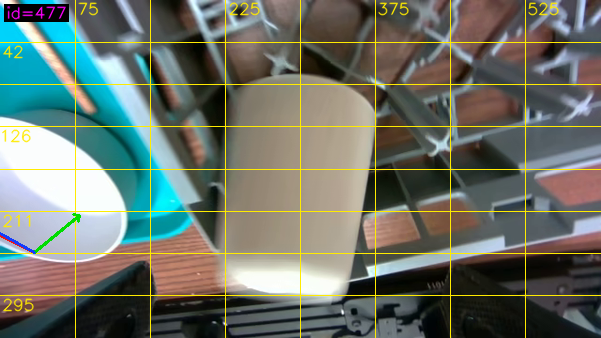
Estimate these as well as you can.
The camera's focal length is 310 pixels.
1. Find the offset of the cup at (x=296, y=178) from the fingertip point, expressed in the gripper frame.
left: 0.0 inches / up: 0.6 inches / forward: 1.5 inches
